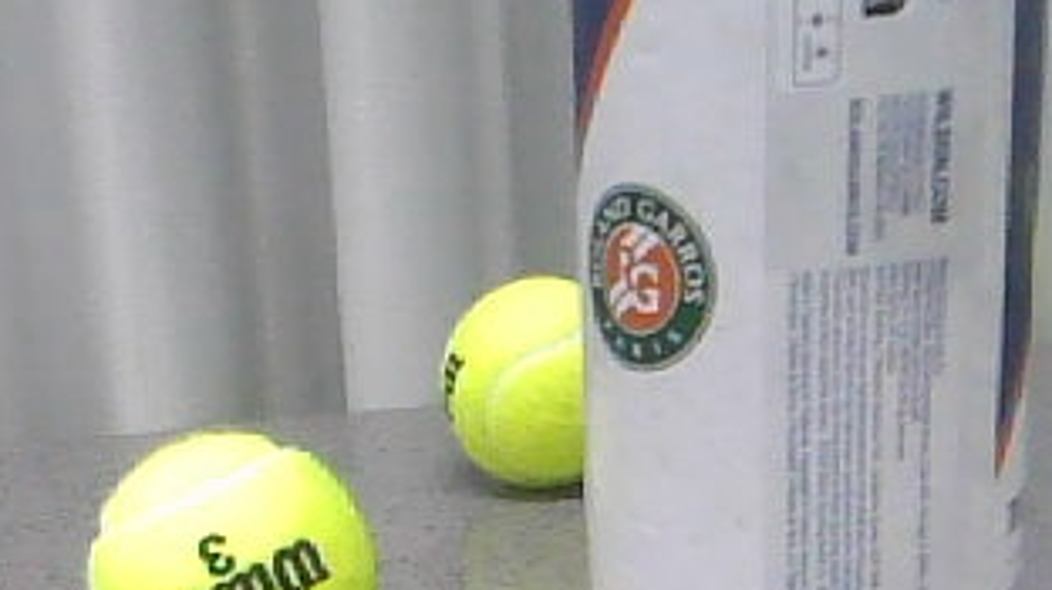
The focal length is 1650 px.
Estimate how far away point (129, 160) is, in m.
0.637
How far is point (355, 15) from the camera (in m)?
0.623
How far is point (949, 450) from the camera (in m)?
0.263
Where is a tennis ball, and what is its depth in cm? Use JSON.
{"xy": [234, 564], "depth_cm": 36.7}
